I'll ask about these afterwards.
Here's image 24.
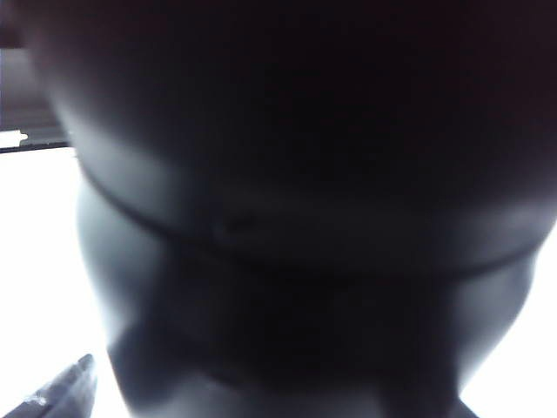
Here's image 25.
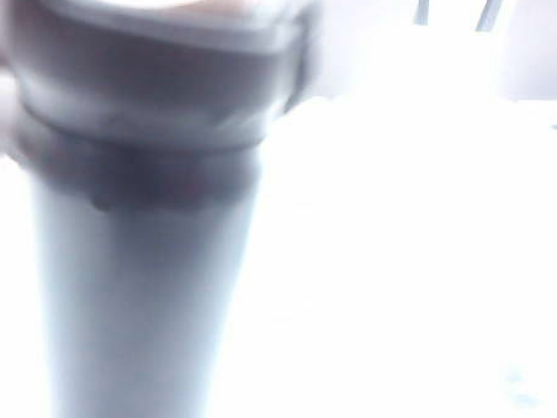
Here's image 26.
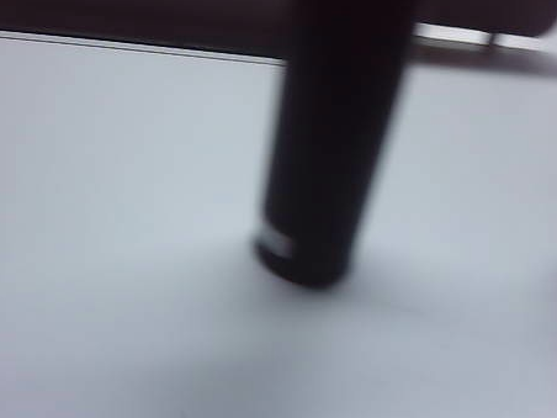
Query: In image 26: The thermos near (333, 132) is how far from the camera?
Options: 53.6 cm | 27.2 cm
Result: 27.2 cm
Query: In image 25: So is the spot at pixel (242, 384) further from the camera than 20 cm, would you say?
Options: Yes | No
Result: Yes
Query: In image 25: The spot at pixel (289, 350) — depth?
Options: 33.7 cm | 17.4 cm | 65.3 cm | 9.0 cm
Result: 33.7 cm
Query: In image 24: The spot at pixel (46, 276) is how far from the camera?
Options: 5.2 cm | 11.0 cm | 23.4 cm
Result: 23.4 cm
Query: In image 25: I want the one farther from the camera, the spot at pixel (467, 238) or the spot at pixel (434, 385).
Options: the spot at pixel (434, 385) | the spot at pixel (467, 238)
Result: the spot at pixel (467, 238)
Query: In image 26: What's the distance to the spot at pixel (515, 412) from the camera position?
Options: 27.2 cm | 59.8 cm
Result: 27.2 cm
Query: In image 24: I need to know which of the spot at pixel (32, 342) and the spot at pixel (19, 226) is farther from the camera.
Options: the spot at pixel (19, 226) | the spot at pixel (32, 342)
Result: the spot at pixel (19, 226)
